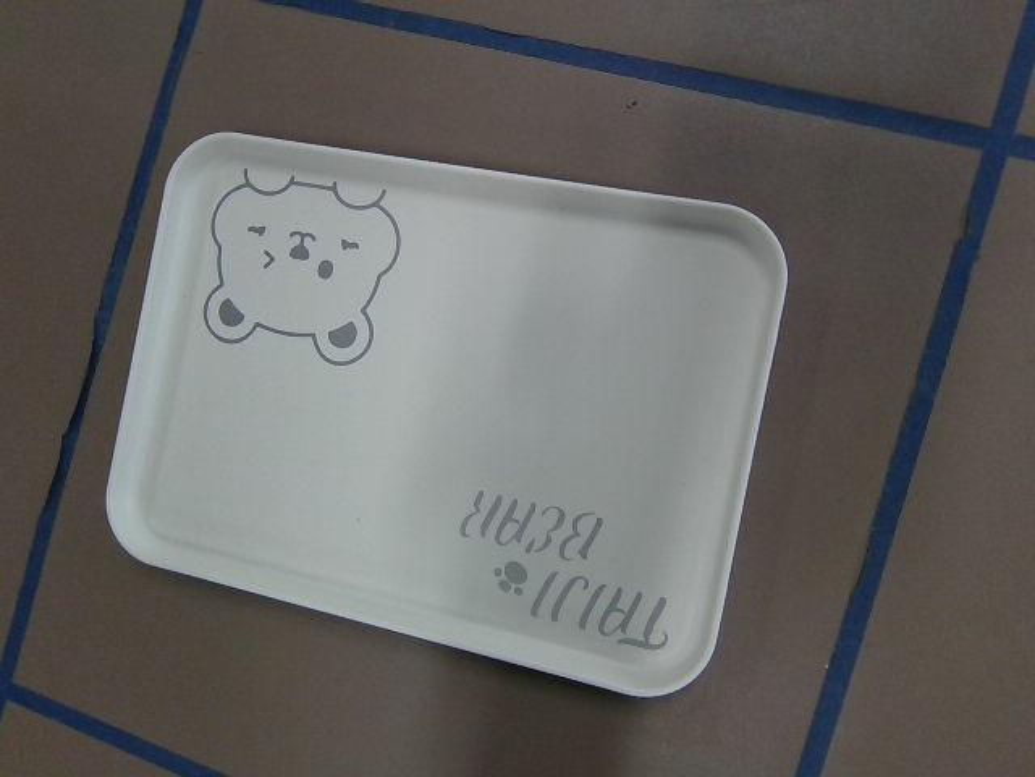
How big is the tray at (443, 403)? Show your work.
Actual size: about 30.9 cm
Edges: (136, 344), (749, 463)
Size in pixels = sqrt((749 - 136)^2 + (463 - 344)^2) = 624 px
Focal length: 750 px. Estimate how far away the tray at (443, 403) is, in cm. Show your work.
Distance = focal length * actual size / size in pixels = 750 * 30.9 / 624 = 37.1 cm
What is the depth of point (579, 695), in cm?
34.7
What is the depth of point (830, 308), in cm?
33.3
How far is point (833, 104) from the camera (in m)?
0.34
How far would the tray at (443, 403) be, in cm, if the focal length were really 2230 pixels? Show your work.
Distance = focal length * actual size / size in pixels = 2230 * 30.9 / 624 = 110.4 cm
